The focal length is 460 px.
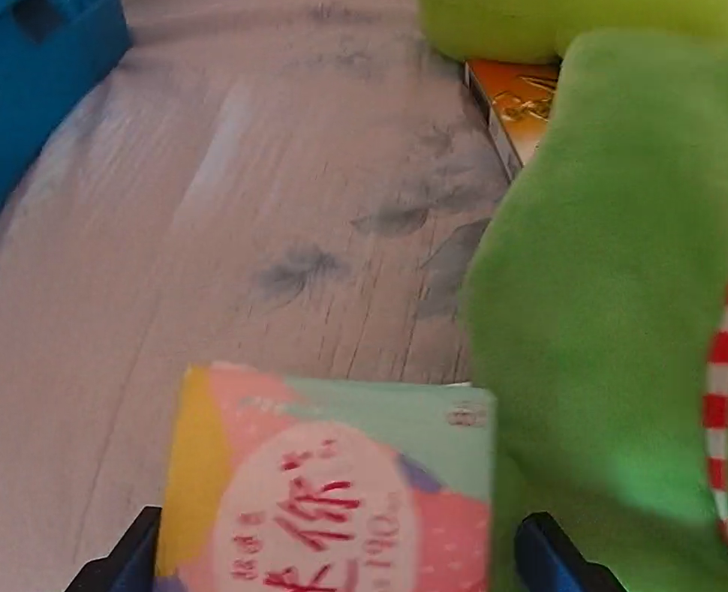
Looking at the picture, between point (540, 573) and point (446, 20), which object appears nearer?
point (540, 573)

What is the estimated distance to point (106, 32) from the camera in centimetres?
27.8

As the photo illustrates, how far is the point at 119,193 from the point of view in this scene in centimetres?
20.7

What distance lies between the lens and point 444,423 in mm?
93

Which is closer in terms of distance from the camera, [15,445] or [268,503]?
[268,503]

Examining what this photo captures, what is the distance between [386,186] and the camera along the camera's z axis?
193 millimetres

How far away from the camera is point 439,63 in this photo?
0.256 meters

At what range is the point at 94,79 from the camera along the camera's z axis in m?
0.287

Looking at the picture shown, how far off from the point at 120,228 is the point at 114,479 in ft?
0.384

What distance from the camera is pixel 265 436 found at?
8.9 cm

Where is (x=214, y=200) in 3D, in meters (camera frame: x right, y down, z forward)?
(-0.065, -0.044, 0.196)

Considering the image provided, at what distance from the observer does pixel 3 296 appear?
178mm

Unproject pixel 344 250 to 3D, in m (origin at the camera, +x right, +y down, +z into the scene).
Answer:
(-0.007, -0.017, 0.174)

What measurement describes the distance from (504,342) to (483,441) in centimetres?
3.3

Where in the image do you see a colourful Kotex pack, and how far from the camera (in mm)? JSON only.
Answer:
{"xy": [323, 552], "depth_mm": 77}

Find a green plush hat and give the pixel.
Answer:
(696,344)

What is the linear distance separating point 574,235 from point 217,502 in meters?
0.103

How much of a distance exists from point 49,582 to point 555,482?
0.164 metres

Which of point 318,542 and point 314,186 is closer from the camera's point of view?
point 318,542
